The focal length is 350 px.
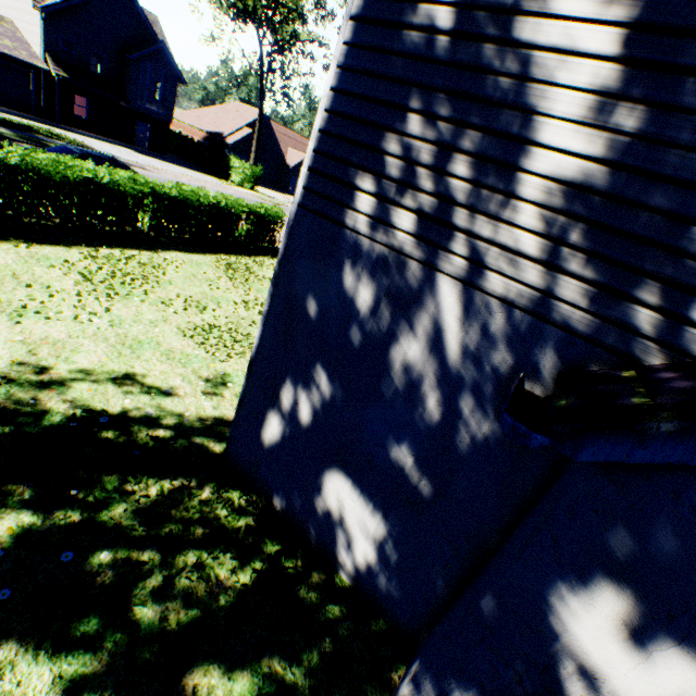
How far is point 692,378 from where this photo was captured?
180cm

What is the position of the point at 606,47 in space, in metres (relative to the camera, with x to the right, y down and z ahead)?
(1.53, -1.78, 2.06)

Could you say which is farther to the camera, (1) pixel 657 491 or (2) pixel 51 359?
(2) pixel 51 359

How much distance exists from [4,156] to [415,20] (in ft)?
34.6

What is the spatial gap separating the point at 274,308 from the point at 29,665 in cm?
345

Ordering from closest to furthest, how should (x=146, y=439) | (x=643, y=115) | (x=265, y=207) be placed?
(x=643, y=115) → (x=146, y=439) → (x=265, y=207)

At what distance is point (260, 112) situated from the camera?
32.3 metres

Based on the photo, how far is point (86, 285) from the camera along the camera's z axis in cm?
767

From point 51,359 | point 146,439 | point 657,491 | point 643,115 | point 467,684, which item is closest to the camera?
point 657,491

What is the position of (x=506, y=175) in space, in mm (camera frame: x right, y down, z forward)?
(1114, -1213, 2449)

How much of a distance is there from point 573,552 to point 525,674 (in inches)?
41.6

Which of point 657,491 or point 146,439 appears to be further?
point 146,439

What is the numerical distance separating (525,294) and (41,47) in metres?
39.4

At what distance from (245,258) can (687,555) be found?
13.9m

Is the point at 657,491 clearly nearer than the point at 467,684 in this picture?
Yes

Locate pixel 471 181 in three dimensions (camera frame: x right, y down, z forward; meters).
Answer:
(0.91, -1.24, 2.58)

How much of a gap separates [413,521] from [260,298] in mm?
8573

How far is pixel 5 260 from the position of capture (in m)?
7.40

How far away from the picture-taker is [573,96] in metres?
2.18

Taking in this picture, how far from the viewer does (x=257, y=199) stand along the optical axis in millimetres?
30531

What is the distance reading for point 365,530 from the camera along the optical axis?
3.70 metres

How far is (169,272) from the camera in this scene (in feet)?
32.4

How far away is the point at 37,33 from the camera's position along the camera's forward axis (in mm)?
25391
